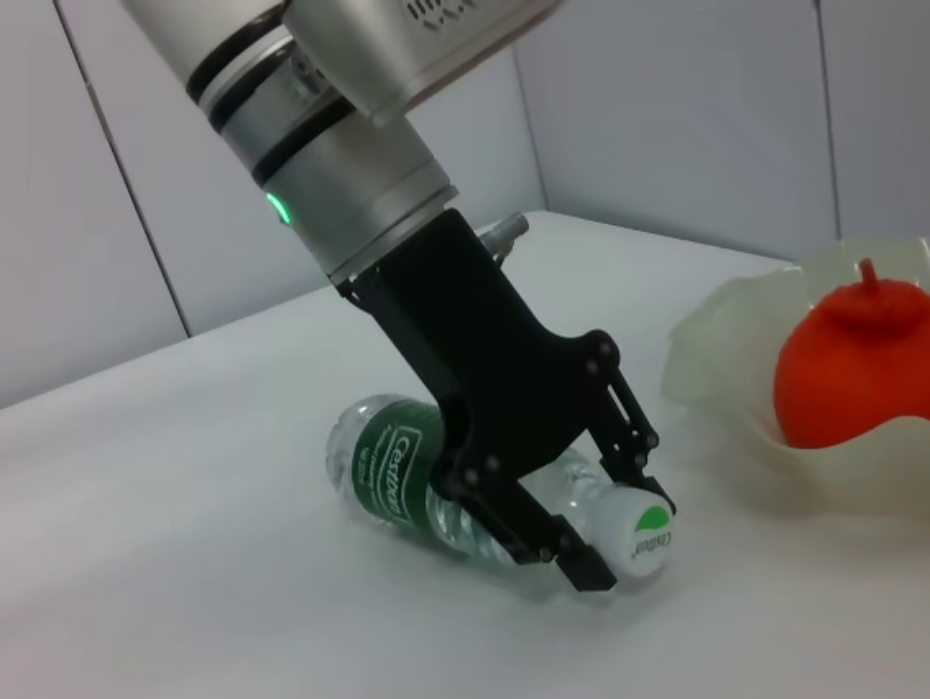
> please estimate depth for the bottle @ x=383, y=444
I'd estimate 43.8 centimetres.
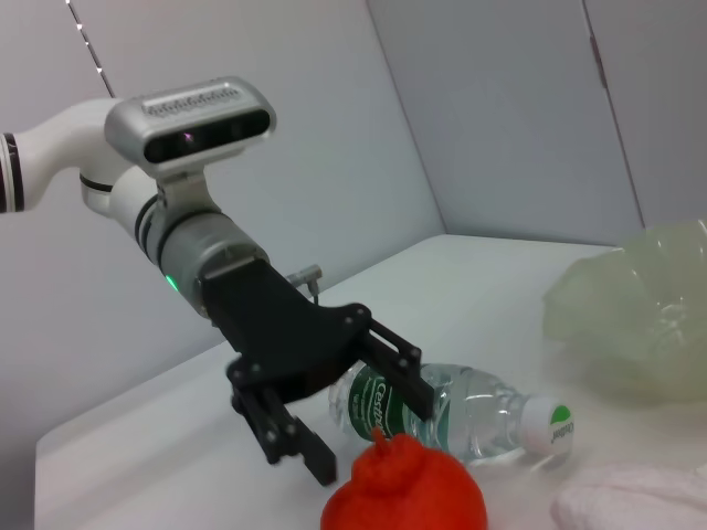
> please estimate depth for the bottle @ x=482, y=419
I'd estimate 40.2 centimetres.
